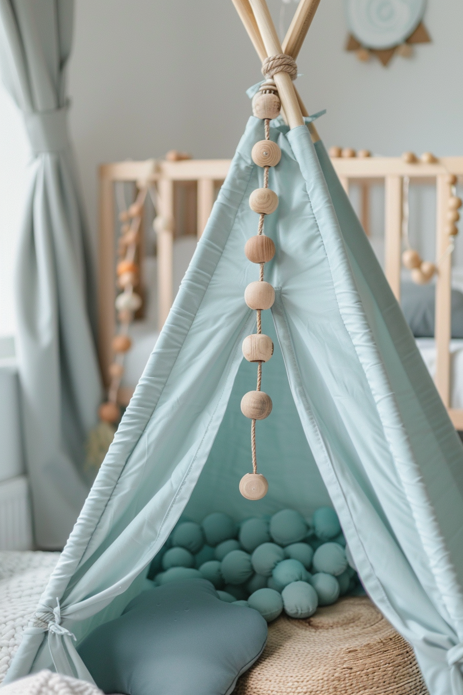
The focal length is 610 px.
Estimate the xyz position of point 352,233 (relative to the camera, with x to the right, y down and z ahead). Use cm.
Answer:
(26, -25, 133)

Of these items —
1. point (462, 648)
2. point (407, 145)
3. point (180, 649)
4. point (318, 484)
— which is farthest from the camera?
point (407, 145)

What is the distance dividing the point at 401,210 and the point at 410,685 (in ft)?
4.39

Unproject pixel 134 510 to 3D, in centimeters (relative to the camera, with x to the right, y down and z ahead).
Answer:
(-19, 31, 117)

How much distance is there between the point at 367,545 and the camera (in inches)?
42.3

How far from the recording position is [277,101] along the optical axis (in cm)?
120

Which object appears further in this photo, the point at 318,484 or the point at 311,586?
the point at 318,484

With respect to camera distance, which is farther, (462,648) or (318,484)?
(318,484)

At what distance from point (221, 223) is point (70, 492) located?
1257mm

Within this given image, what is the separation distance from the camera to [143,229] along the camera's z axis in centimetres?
259

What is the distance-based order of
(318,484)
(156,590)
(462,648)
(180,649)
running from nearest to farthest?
(462,648), (180,649), (156,590), (318,484)

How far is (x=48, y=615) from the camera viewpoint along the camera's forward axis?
1.07m

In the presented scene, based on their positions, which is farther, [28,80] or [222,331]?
[28,80]

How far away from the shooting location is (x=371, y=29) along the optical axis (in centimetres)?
277

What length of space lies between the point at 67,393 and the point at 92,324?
0.29 m

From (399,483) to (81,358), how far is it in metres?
1.29

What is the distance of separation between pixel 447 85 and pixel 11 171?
1921 mm

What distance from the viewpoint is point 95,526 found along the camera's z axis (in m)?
1.11

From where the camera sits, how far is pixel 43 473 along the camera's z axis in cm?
200

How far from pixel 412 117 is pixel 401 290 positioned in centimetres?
109

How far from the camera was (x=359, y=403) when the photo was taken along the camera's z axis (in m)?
1.10

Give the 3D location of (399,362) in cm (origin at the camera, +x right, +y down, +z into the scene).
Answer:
(36, 3, 130)

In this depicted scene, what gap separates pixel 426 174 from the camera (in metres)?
1.88
